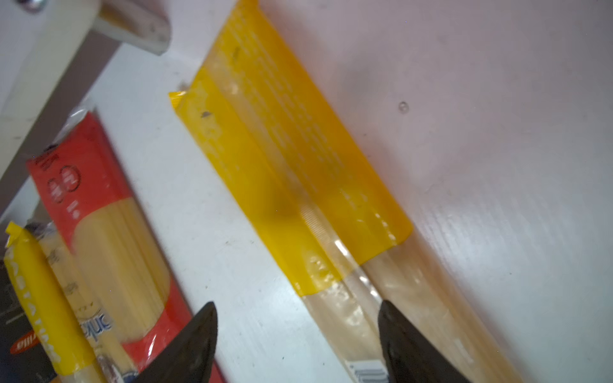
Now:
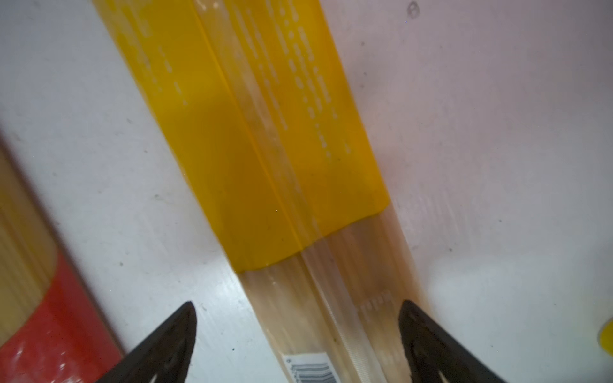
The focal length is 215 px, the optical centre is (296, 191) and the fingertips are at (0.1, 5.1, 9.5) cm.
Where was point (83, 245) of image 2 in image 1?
[183, 272]
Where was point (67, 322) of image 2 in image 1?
[176, 325]
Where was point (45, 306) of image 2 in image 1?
[165, 314]
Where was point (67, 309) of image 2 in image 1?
[176, 316]
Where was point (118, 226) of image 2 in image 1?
[204, 261]
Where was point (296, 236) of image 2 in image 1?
[337, 267]
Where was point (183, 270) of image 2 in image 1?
[246, 294]
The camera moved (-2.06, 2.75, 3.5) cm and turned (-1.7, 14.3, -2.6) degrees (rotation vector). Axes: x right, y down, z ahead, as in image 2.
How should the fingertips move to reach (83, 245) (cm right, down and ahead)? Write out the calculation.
Same point in image 1: (183, 272)
Lens distortion: small, but non-square pixels can throw off triangulation
Depth by eye ≈ 13.2 cm
Right of the camera ≈ -13.1 cm
Down from the camera ≈ 3.1 cm
From the fingertips = (right, down, depth) - fingertips = (-13.1, 3.1, 13.2) - (0.1, 5.1, 9.5) = (-13.2, -2.0, 3.7) cm
Would closing now pinch that exact spot? no
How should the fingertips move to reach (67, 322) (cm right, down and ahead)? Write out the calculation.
Same point in image 1: (176, 325)
Lens distortion: small
With the camera's turn undone = (176, 325) rotated by (1.7, -14.3, 2.6) degrees = (88, 335)
Disparity in x = 88 - 67 = 21 px
Pixels from centre = 88 - 296 = -208 px
Depth = (focal length × move right - pixels from centre × move ahead) / disparity = (215 × (-2.06) - (-208) × 3.5) / 21 = (-442.9 - (-728)) / 21 = 285.1 / 21 = 13.6 cm
Right of the camera ≈ -14.6 cm
Down from the camera ≈ 7.8 cm
From the fingertips = (right, down, depth) - fingertips = (-14.6, 7.8, 13.6) - (0.1, 5.1, 9.5) = (-14.7, 2.7, 4.1) cm
Would closing now pinch that exact spot? no
